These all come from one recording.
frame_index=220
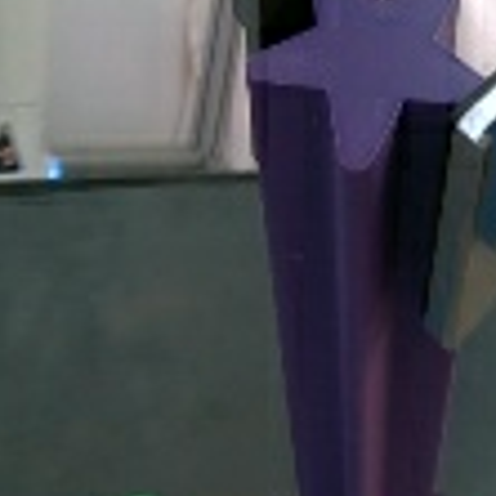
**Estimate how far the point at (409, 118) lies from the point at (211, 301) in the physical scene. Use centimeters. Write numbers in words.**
Forty-two centimetres

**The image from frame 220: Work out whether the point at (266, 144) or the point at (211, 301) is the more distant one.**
The point at (211, 301)

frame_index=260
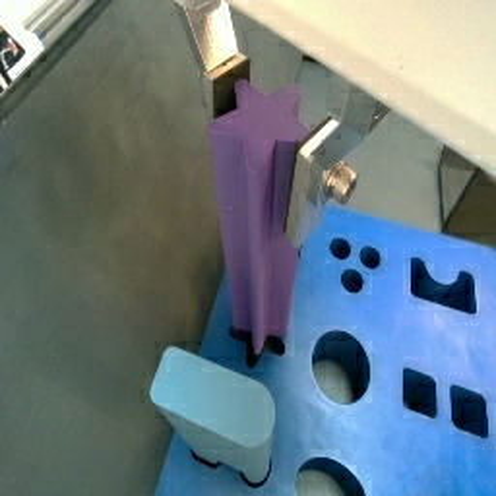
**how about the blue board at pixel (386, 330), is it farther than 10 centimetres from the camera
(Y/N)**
Y

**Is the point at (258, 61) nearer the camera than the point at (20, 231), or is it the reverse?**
The point at (20, 231)

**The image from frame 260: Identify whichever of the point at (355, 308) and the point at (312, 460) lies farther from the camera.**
The point at (355, 308)

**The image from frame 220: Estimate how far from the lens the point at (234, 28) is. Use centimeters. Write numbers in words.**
One hundred ten centimetres

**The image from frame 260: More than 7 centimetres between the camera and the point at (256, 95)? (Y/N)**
Y

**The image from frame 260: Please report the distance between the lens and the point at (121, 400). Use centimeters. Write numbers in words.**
Twenty-two centimetres

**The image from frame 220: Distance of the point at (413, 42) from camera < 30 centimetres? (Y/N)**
Y

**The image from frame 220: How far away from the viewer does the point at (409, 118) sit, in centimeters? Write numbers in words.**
Twelve centimetres

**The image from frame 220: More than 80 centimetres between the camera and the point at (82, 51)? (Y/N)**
Y

